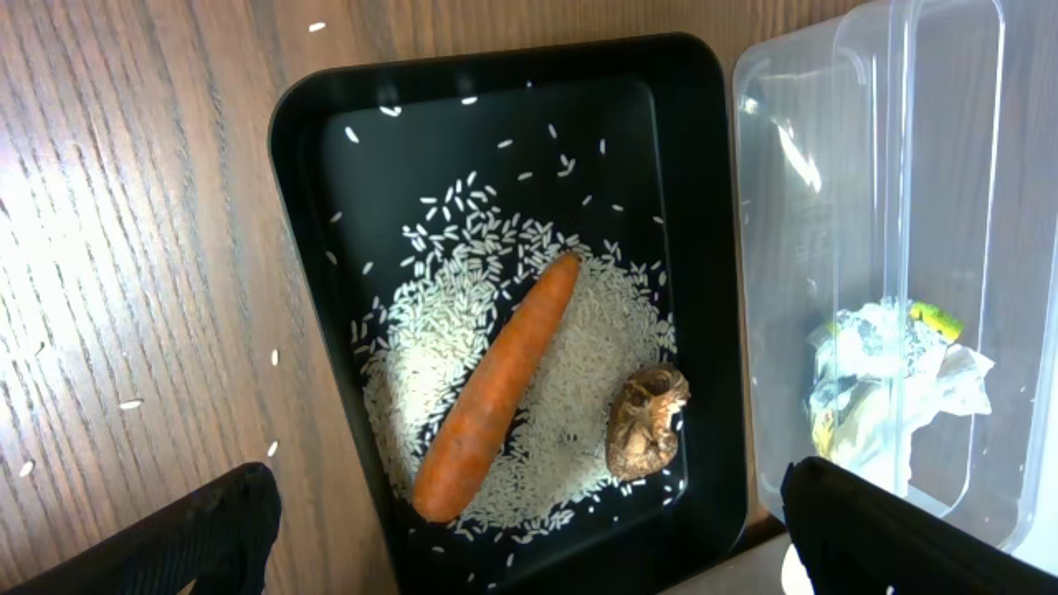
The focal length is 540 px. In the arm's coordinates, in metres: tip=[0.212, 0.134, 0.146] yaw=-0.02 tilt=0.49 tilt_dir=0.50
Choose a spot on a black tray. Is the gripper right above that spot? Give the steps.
Black tray: pixel (630, 91)
Where the gripper would land: (380, 306)
Offset right in the picture: about 0.122 m
Offset up in the picture: about 0.095 m
Picture right, in the arm's axes = (cos(yaw), sin(yaw)) = (cos(-0.02), sin(-0.02)) = (1.000, -0.020)
Picture up, in the arm's axes = (-sin(yaw), cos(yaw)) = (0.020, 1.000)
Move = offset right * picture right + offset up * picture up = 0.122 * (1.000, -0.020) + 0.095 * (0.020, 1.000) = (0.124, 0.093) m
Target = tip + move = (0.212, 0.134) + (0.124, 0.093) = (0.336, 0.227) m
Distance to move = sqrt(0.124^2 + 0.093^2) = 0.155 m
Lined up (within 0.02 m)? 0.155 >= 0.02, so no
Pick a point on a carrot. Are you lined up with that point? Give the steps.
Carrot: pixel (468, 440)
Where the gripper would land: (380, 306)
Offset right in the picture: about 0.031 m
Offset up in the picture: about -0.058 m
Picture right, in the arm's axes = (cos(yaw), sin(yaw)) = (cos(-0.02), sin(-0.02)) = (1.000, -0.020)
Picture up, in the arm's axes = (-sin(yaw), cos(yaw)) = (0.020, 1.000)
Move = offset right * picture right + offset up * picture up = 0.031 * (1.000, -0.020) + (-0.058) * (0.020, 1.000) = (0.030, -0.059) m
Target = tip + move = (0.212, 0.134) + (0.030, -0.059) = (0.242, 0.075) m
Distance to move = sqrt(0.030^2 + (-0.059)^2) = 0.066 m
Lined up (within 0.02 m)? 0.066 >= 0.02, so no
